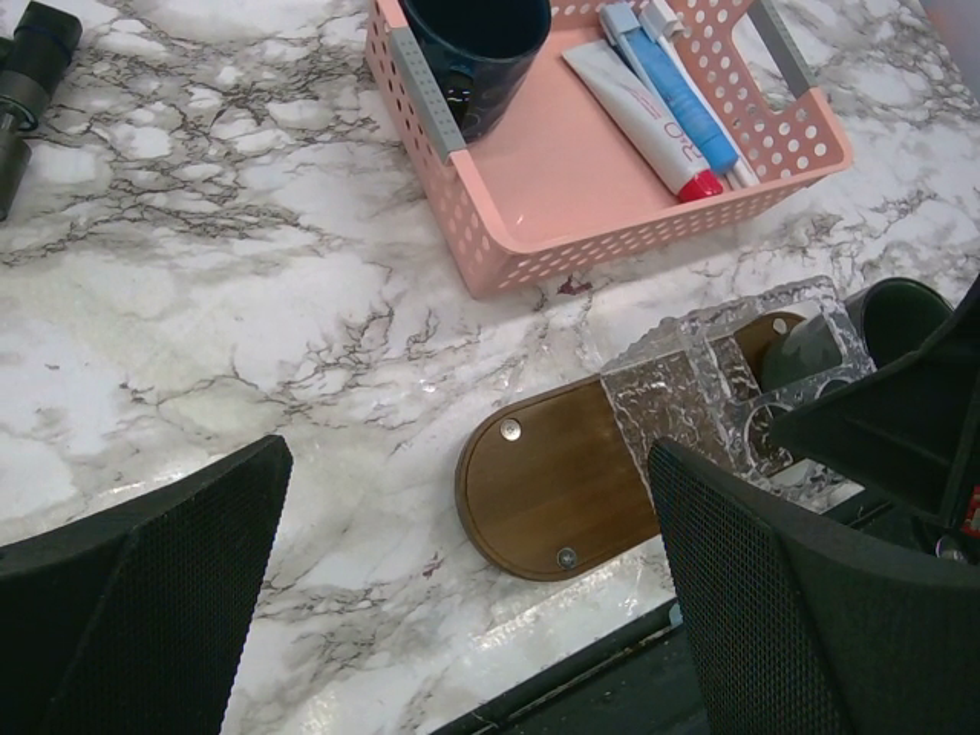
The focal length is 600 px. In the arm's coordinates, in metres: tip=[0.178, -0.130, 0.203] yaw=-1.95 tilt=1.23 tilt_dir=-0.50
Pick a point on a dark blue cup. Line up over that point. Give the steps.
Dark blue cup: pixel (450, 26)
Going straight down, the gripper lands at: (370, 522)
Offset right in the picture ≈ 0.026 m
Offset up in the picture ≈ 0.317 m
Picture right, in the arm's axes = (cos(yaw), sin(yaw)) = (cos(-1.95), sin(-1.95)) = (-0.370, -0.929)
Picture up, in the arm's axes = (-sin(yaw), cos(yaw)) = (0.929, -0.370)
Move = offset right × picture right + offset up × picture up = 0.026 × (-0.370, -0.929) + 0.317 × (0.929, -0.370) = (0.285, -0.141) m
Goal = tip + move = (0.178, -0.130) + (0.285, -0.141) = (0.463, -0.271) m
Length of the move = √(0.285² + (-0.141)²) = 0.318 m
Lined up before moving (within 0.02 m)? 0.318 ≥ 0.02, so no
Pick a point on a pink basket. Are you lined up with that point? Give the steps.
Pink basket: pixel (553, 195)
Going straight down, the gripper lands at: (370, 522)
Offset right in the picture ≈ 0.113 m
Offset up in the picture ≈ 0.228 m
Picture right, in the arm's axes = (cos(yaw), sin(yaw)) = (cos(-1.95), sin(-1.95)) = (-0.370, -0.929)
Picture up, in the arm's axes = (-sin(yaw), cos(yaw)) = (0.929, -0.370)
Move = offset right × picture right + offset up × picture up = 0.113 × (-0.370, -0.929) + 0.228 × (0.929, -0.370) = (0.170, -0.189) m
Goal = tip + move = (0.178, -0.130) + (0.170, -0.189) = (0.348, -0.319) m
Length of the move = √(0.170² + (-0.189)²) = 0.254 m
Lined up (within 0.02 m)? 0.254 ≥ 0.02, so no
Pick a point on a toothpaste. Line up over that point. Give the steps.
Toothpaste: pixel (634, 106)
Going straight down, the gripper lands at: (370, 522)
Offset right in the picture ≈ 0.170 m
Offset up in the picture ≈ 0.302 m
Picture right, in the arm's axes = (cos(yaw), sin(yaw)) = (cos(-1.95), sin(-1.95)) = (-0.370, -0.929)
Picture up, in the arm's axes = (-sin(yaw), cos(yaw)) = (0.929, -0.370)
Move = offset right × picture right + offset up × picture up = 0.170 × (-0.370, -0.929) + 0.302 × (0.929, -0.370) = (0.218, -0.270) m
Goal = tip + move = (0.178, -0.130) + (0.218, -0.270) = (0.396, -0.400) m
Length of the move = √(0.218² + (-0.270)²) = 0.347 m
Lined up before moving (within 0.02 m)? 0.347 ≥ 0.02, so no
